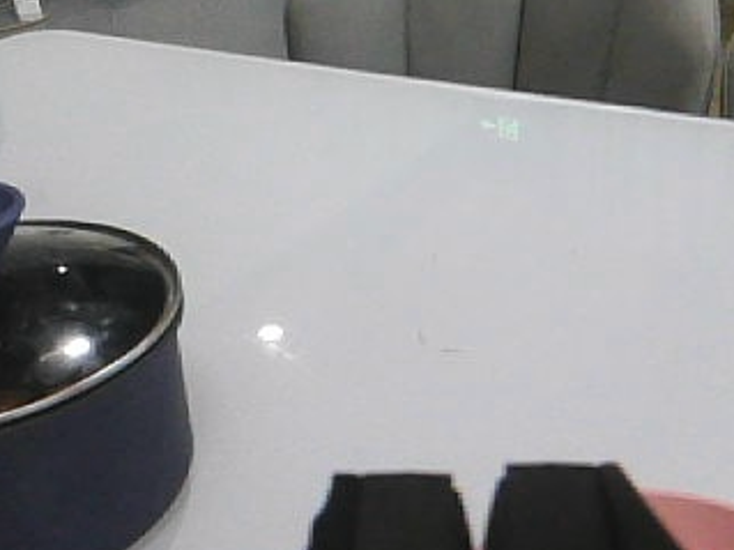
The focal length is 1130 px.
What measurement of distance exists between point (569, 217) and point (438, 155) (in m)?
0.145

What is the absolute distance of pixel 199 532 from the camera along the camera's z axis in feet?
1.612

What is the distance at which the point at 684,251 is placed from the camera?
2.263 ft

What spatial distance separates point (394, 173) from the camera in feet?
2.708

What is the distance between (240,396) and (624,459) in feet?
0.639

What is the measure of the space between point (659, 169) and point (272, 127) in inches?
12.32

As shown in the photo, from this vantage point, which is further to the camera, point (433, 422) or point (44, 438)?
point (433, 422)

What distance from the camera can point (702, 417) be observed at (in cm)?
53.9

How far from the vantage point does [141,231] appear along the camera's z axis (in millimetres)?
765

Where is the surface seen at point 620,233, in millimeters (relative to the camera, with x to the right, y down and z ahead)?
(163, -27, 718)

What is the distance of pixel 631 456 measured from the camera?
51.7 centimetres

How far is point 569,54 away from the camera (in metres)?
1.219

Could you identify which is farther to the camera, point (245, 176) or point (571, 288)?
point (245, 176)

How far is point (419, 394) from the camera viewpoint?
0.573 m

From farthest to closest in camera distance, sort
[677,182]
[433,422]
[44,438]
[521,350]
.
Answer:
[677,182], [521,350], [433,422], [44,438]

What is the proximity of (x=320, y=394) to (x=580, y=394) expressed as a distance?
13.1 centimetres

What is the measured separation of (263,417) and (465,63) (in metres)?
0.799

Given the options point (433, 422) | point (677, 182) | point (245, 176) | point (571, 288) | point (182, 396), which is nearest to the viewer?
point (182, 396)

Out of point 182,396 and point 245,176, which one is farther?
point 245,176

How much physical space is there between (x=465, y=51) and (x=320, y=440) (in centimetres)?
81.7

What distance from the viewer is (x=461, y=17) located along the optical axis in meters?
1.268

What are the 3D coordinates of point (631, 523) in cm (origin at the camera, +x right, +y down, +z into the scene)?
(2.5, 2.3, 10.6)

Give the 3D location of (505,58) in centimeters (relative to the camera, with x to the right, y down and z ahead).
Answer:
(15.7, -24.6, 127.5)
